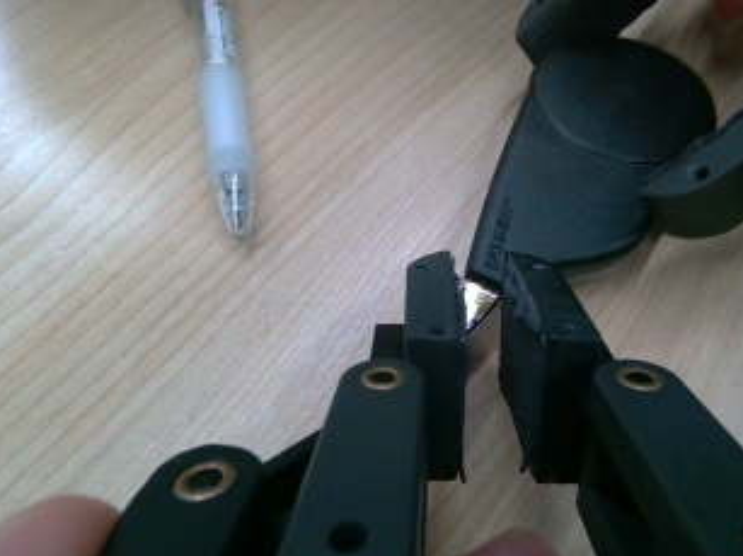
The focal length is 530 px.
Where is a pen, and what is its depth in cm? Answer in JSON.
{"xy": [223, 102], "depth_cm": 13.4}
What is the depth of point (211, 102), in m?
0.134
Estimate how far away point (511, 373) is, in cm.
8.8
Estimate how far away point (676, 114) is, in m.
0.113
